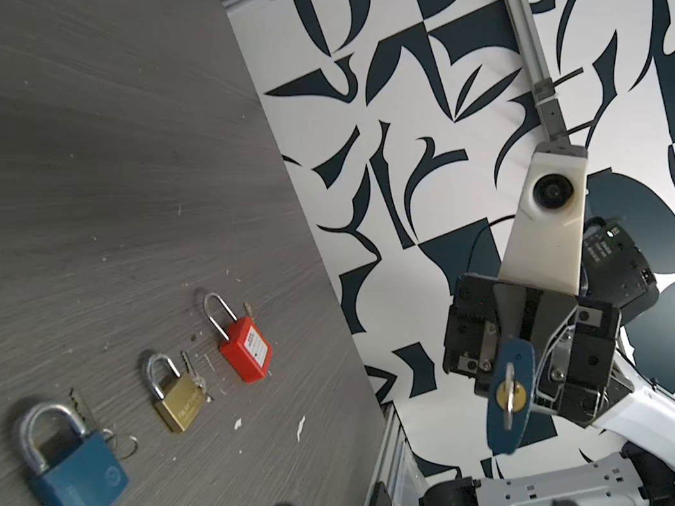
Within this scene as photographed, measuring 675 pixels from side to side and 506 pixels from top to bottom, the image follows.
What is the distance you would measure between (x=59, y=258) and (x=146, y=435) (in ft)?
0.390

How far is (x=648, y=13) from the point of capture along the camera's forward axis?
2.082 feet

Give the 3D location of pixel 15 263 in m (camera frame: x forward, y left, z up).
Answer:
(0.280, 0.174, -0.007)

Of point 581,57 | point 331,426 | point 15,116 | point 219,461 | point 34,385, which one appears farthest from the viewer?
point 581,57

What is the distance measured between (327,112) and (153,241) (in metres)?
0.481

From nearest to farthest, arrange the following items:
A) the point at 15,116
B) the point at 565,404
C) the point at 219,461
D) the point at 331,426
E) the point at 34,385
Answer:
the point at 565,404 < the point at 34,385 < the point at 15,116 < the point at 219,461 < the point at 331,426

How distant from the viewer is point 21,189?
11.88 inches

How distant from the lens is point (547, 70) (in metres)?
0.672

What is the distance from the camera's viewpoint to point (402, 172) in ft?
2.534

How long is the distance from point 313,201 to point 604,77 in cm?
54.1

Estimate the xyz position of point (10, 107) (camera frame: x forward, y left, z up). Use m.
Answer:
(0.318, 0.197, 0.083)

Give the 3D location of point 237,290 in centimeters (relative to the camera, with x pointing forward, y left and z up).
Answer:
(47.7, 9.9, -3.8)

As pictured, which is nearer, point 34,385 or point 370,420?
point 34,385

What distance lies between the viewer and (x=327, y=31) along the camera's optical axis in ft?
2.547

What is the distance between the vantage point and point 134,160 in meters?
0.409

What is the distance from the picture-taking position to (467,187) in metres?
0.746

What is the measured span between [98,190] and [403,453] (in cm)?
64.9

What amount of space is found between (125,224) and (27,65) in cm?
11.0

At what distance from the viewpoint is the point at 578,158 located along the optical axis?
0.697 feet

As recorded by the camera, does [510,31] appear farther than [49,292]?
Yes

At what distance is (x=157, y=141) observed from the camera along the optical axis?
448 millimetres

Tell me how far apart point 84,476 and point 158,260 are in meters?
0.173

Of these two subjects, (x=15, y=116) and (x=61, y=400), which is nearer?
(x=61, y=400)
